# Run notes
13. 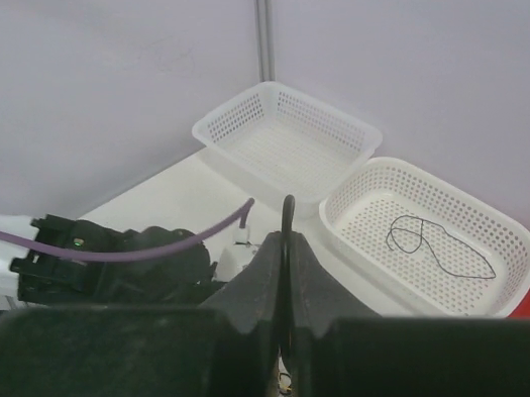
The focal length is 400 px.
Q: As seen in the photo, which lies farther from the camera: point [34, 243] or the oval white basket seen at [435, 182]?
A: the oval white basket seen at [435, 182]
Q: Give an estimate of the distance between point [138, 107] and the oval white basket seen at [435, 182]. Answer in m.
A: 0.639 m
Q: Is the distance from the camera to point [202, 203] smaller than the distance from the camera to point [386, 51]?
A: no
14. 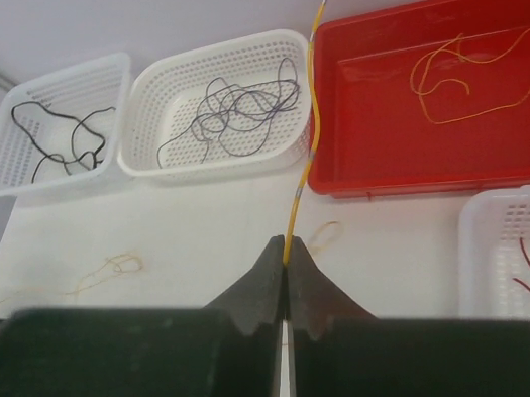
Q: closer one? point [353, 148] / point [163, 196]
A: point [353, 148]
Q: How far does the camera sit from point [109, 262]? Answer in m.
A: 0.727 m
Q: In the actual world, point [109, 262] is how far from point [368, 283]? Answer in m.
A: 0.468 m
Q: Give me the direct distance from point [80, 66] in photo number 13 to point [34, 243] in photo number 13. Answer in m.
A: 0.502 m
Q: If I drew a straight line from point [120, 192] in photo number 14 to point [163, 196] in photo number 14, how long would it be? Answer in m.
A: 0.108 m
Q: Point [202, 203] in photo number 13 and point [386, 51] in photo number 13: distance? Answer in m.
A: 0.478 m
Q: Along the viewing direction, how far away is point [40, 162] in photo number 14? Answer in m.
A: 0.910 m
